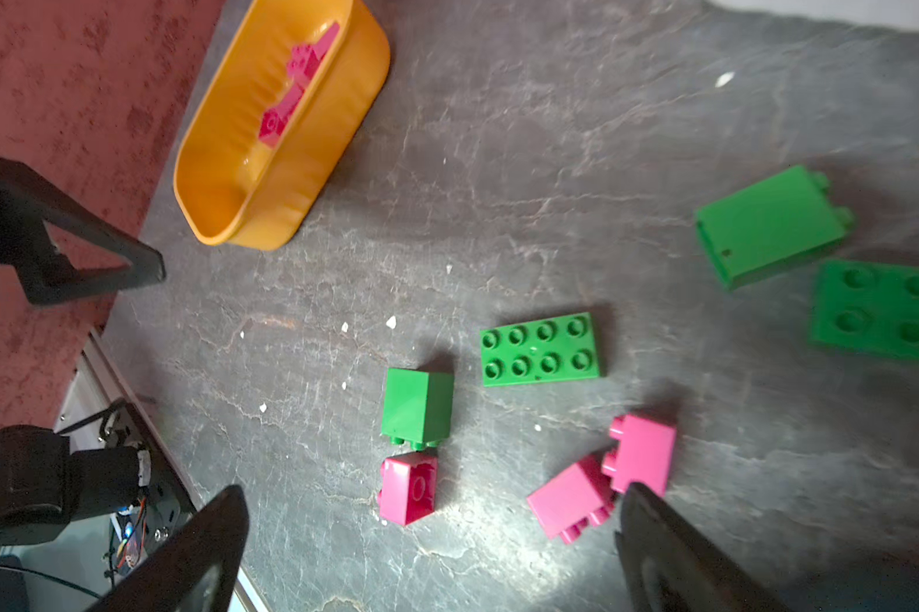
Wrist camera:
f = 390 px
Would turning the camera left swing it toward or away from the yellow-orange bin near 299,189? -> Toward
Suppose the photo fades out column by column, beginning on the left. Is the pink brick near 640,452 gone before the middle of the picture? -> No
